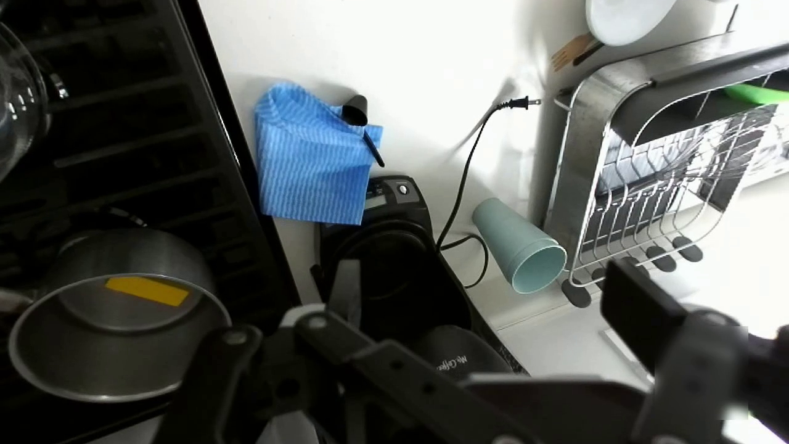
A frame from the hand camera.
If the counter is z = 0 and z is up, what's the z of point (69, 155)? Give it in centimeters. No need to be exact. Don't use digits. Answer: three centimetres
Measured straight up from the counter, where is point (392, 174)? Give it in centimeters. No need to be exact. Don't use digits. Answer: zero centimetres
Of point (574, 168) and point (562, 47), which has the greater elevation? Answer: point (574, 168)
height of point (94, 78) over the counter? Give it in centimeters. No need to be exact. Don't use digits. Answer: three centimetres
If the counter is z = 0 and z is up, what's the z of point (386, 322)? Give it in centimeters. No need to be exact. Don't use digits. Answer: ten centimetres
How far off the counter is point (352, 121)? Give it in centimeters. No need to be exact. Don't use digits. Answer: two centimetres
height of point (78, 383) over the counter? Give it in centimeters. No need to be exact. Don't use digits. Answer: eleven centimetres
